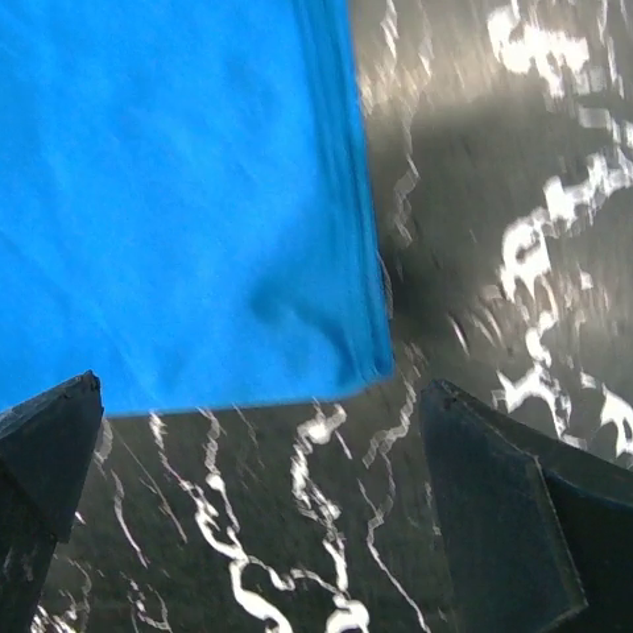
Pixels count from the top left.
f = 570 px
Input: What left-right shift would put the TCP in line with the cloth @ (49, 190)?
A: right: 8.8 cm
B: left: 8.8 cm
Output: B
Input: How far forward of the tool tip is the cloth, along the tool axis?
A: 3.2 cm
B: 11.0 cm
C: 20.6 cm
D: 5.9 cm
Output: B
